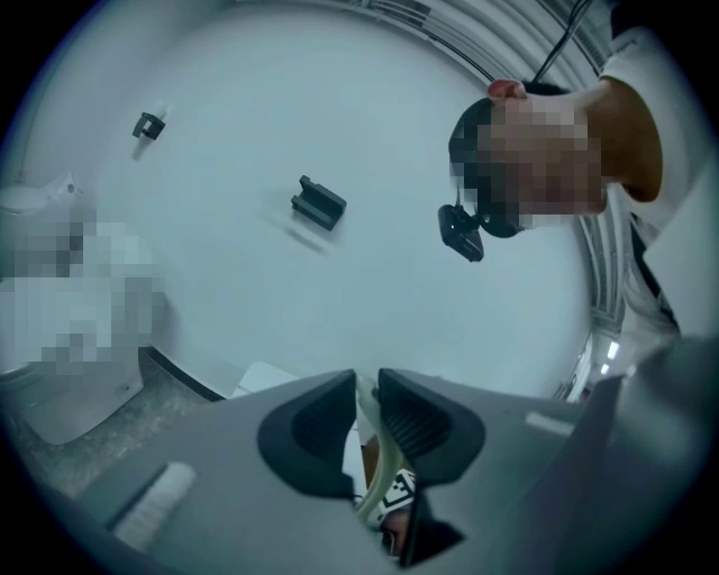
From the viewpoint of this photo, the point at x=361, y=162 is 58.0 cm away.
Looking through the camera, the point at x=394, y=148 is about 59.0 cm away.
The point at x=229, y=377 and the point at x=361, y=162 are 108.9 cm apart.
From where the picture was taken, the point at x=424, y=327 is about 72.3 cm away.
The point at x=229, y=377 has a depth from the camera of 59.9 cm.
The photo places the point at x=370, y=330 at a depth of 68.1 cm.
